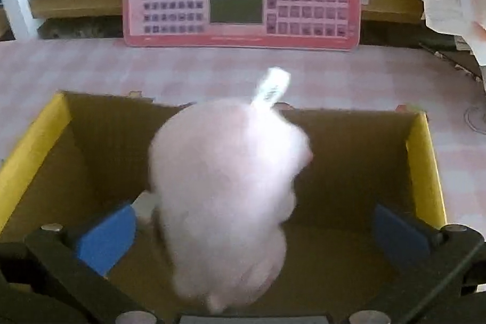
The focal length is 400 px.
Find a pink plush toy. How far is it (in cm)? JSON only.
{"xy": [225, 161], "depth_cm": 18.1}
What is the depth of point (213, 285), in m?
0.182
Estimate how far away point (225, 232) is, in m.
0.178
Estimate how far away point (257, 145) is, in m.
0.186
